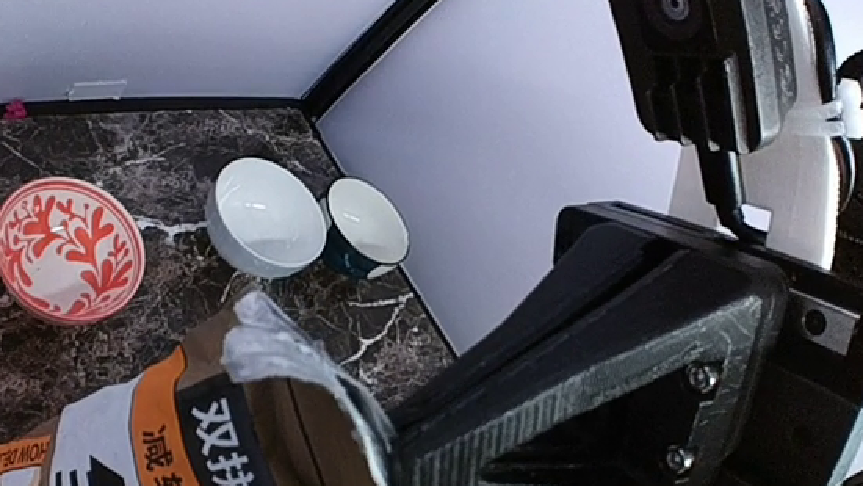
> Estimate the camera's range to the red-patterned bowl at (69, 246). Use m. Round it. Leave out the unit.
0.35
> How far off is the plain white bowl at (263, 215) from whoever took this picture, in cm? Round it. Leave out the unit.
51
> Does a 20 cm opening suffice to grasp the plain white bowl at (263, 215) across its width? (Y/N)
Y
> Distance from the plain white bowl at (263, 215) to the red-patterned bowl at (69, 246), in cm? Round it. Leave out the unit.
20
